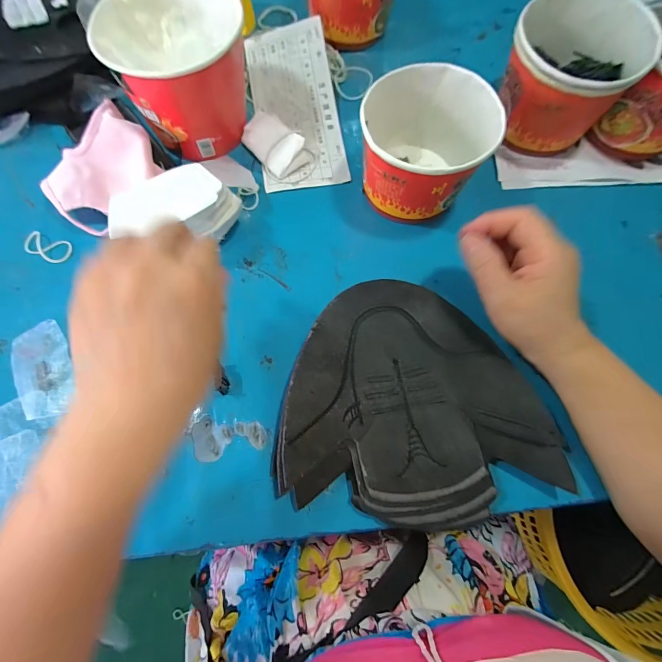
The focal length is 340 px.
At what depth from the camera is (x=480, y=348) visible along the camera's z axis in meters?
0.295

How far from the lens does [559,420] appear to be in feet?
0.981

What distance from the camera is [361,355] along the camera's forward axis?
289mm

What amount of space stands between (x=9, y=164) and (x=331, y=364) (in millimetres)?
431

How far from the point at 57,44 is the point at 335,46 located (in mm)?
321

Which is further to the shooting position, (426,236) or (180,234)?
(426,236)

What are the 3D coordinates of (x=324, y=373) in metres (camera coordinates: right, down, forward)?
(-0.006, 0.035, 0.283)

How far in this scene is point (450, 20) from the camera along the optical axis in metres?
0.478

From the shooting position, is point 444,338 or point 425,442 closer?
point 425,442

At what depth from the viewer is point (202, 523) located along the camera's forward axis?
0.264 m

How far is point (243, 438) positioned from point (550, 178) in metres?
0.413

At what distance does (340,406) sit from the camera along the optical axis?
0.903ft

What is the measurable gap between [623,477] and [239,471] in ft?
0.970

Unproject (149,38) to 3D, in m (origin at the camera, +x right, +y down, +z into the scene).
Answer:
(-0.176, -0.281, 0.329)

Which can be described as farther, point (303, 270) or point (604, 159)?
point (604, 159)

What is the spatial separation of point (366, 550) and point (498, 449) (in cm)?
16.5

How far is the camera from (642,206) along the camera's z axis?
0.391 metres

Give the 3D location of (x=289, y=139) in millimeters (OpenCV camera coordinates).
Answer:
(-45, -202, 367)

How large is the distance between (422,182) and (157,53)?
0.939ft

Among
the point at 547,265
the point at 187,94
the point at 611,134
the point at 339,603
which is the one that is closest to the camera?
the point at 547,265

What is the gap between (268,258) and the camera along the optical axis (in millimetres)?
349

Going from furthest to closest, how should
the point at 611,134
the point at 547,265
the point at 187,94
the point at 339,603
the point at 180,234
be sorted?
1. the point at 611,134
2. the point at 187,94
3. the point at 339,603
4. the point at 547,265
5. the point at 180,234

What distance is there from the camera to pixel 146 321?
0.514 ft
